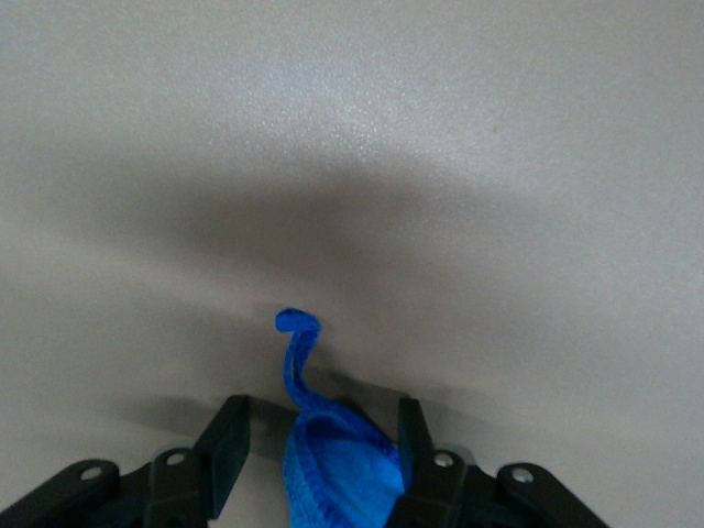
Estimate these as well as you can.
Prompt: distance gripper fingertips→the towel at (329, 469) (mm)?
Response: 26mm

